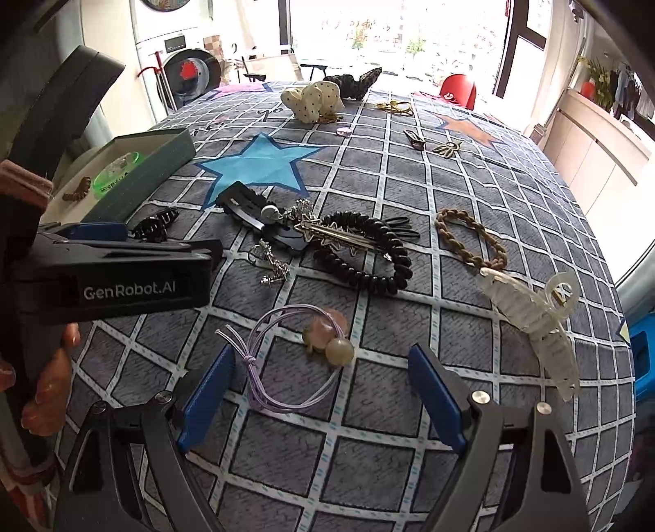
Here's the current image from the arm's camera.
depth of point (x=431, y=230): 168 mm
measured depth of point (x=321, y=260): 148 mm
distance camera to point (x=342, y=461): 91 mm
measured distance point (x=321, y=260) to point (x=410, y=245): 62 mm
point (x=224, y=325) depth from viewpoint: 128 mm
camera range to point (x=315, y=154): 222 mm
